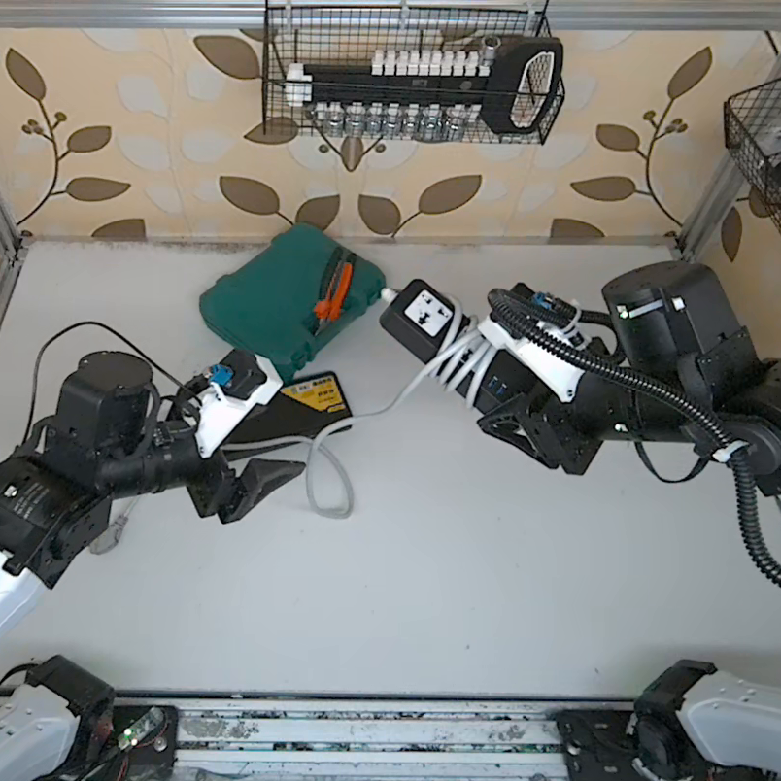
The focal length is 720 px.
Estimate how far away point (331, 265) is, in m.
1.067
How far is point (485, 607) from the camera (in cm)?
84.9
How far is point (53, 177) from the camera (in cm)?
117.4
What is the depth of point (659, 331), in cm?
47.1
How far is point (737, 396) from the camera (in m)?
0.427
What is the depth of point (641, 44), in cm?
99.0
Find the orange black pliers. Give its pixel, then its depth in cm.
(327, 311), 106.8 cm
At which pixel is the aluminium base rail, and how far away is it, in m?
(215, 773), 0.739 m
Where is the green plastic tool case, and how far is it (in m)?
(305, 282), 1.086 m
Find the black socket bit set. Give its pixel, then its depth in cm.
(510, 85), 85.0 cm
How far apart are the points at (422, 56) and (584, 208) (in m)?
0.514
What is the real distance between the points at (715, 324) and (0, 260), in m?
1.150
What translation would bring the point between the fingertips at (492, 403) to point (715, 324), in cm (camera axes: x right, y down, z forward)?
9.2, -7.5, -19.6
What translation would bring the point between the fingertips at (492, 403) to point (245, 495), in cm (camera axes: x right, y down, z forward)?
-22.2, 7.2, -5.1
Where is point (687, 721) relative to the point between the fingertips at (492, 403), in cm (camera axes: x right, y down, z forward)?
16.5, 27.6, -2.7
